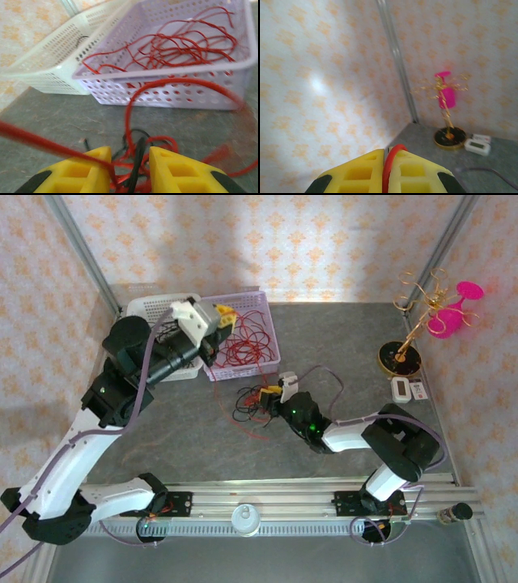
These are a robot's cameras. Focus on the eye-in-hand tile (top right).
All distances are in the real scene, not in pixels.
So how far is the spot at pixel column 305, row 101 from the spot at pixel column 480, row 69? Tell me briefly.
approx 71.0 cm
Estimate the distance between the camera and the spot at pixel column 328, row 119. Answer in a sentence.
I'd estimate 63.7 cm.
If I'm looking through this camera, how far away is the spot at pixel column 418, row 40? Tell me briefly.
Approximately 78.2 cm.
distance from camera to the spot at pixel column 338, row 89? Tell me briefly.
Roughly 66.3 cm.
Out of the spot at pixel column 305, row 101 and the spot at pixel column 363, row 51, which one is the farther away? Answer in a sentence.
The spot at pixel column 363, row 51, it's more distant.
How far does the spot at pixel column 325, row 170 lie from the point of view of this shot? Answer in a sentence.
It's roughly 63.7 cm from the lens.
